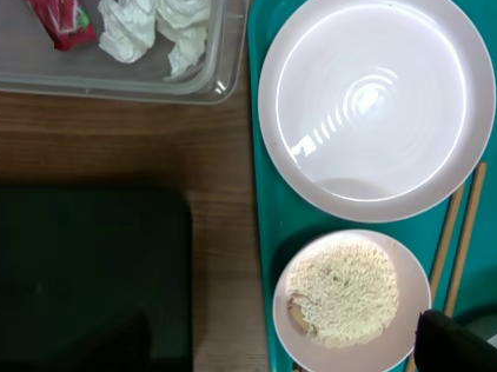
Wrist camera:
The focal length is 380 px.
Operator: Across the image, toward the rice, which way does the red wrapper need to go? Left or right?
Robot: right
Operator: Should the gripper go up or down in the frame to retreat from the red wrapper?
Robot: down
